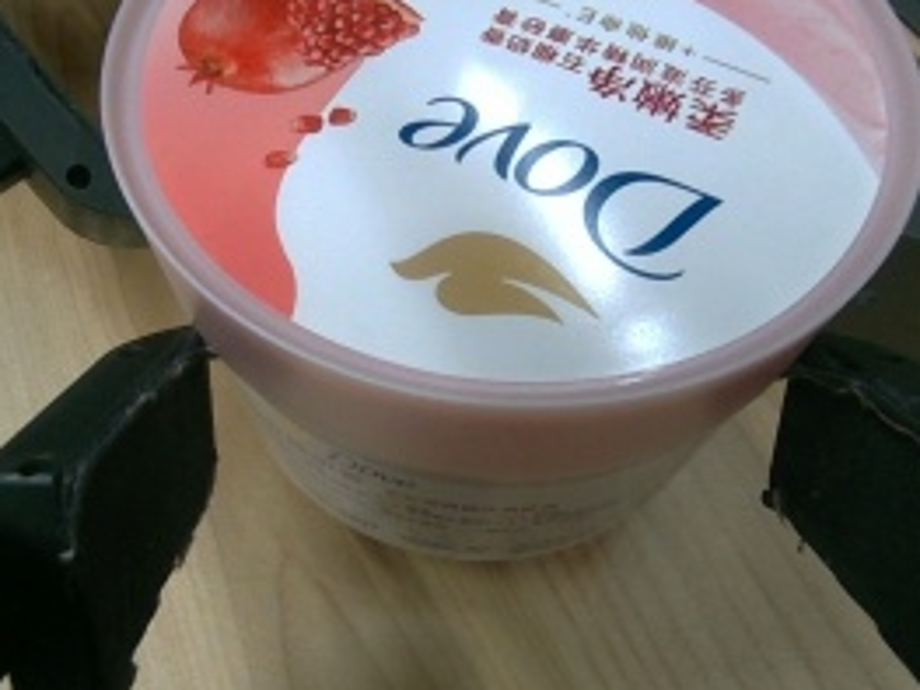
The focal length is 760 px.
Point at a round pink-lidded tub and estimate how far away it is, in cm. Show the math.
Pixel: (519, 145)
Opposite edges: (152, 238), (893, 238)
Span in pixels = 893 - 152 = 741 px
Physical span ≈ 6.8 cm
Distance from the camera = focal length · physical span / span in pixels = 760 · 6.8 / 741 = 7.0 cm
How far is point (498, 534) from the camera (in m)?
0.10
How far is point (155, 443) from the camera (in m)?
0.08
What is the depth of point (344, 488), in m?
0.10
